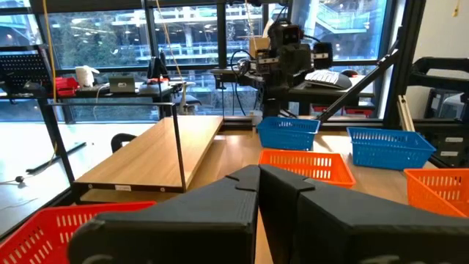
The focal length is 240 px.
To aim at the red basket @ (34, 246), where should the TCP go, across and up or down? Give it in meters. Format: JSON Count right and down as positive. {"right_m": -0.28, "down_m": 0.19}
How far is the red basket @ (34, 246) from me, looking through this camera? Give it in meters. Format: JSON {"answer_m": 0.31}
